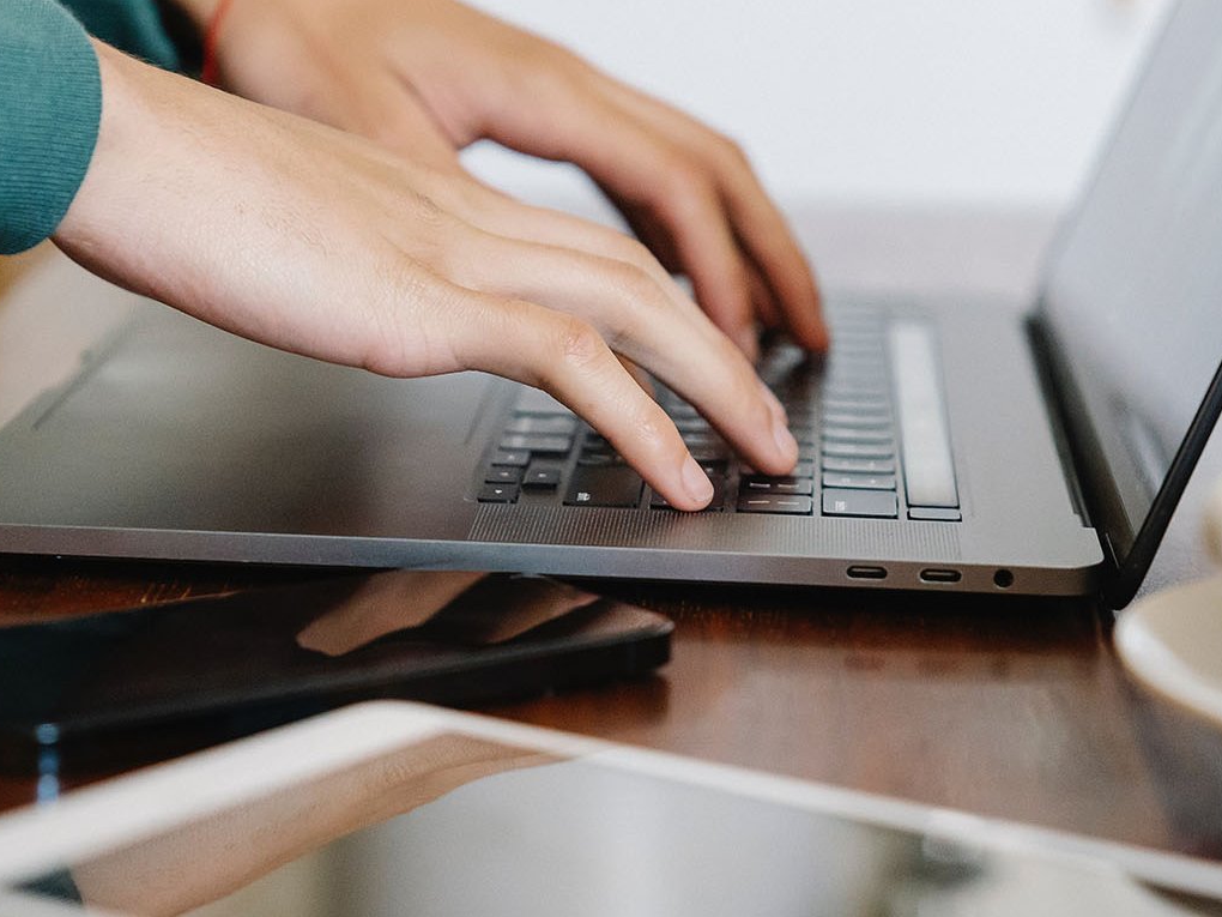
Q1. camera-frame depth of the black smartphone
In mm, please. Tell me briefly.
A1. Its depth is about 432 mm.

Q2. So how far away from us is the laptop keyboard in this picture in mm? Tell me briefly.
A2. About 605 mm from the camera.

